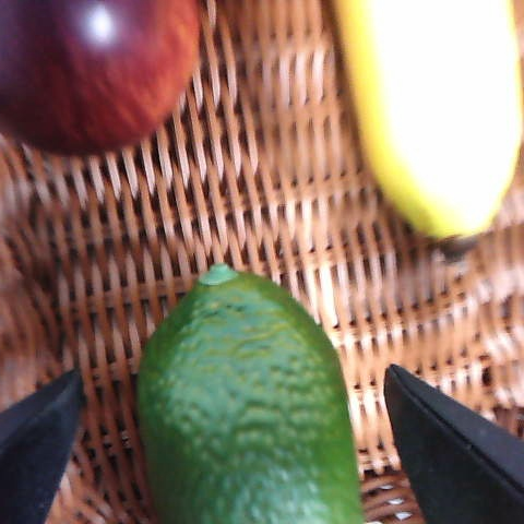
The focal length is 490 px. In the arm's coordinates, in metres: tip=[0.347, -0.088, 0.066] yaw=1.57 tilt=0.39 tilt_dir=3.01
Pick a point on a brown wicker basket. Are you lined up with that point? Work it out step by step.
Brown wicker basket: pixel (32, 264)
Where the gripper would land: (239, 381)
Offset right in the picture ≈ -0.061 m
Offset up in the picture ≈ 0.030 m
Picture right, in the arm's axes = (cos(yaw), sin(yaw)) = (cos(1.57), sin(1.57)) = (0.001, 1.000)
Picture up, in the arm's axes = (-sin(yaw), cos(yaw)) = (-1.000, 0.001)
Move = offset right × picture right + offset up × picture up = -0.061 × (0.001, 1.000) + 0.030 × (-1.000, 0.001) = (-0.030, -0.061) m
New position = tip + move = (0.347, -0.088) + (-0.030, -0.061) = (0.317, -0.149) m
Distance to move = √((-0.030)² + (-0.061)²) = 0.068 m
Lined up (within 0.02 m)? 0.068 ≥ 0.02, so no
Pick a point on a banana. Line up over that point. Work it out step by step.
Banana: pixel (435, 68)
Where the gripper would land: (239, 381)
Offset right in the picture ≈ 0.049 m
Offset up in the picture ≈ 0.077 m
Picture right, in the arm's axes = (cos(yaw), sin(yaw)) = (cos(1.57), sin(1.57)) = (0.001, 1.000)
Picture up, in the arm's axes = (-sin(yaw), cos(yaw)) = (-1.000, 0.001)
Move = offset right × picture right + offset up × picture up = 0.049 × (0.001, 1.000) + 0.077 × (-1.000, 0.001) = (-0.077, 0.049) m
New position = tip + move = (0.347, -0.088) + (-0.077, 0.049) = (0.270, -0.039) m
Distance to move = √((-0.077)² + 0.049²) = 0.091 m
Lined up to begin with (within 0.02 m)? 0.091 ≥ 0.02, so no
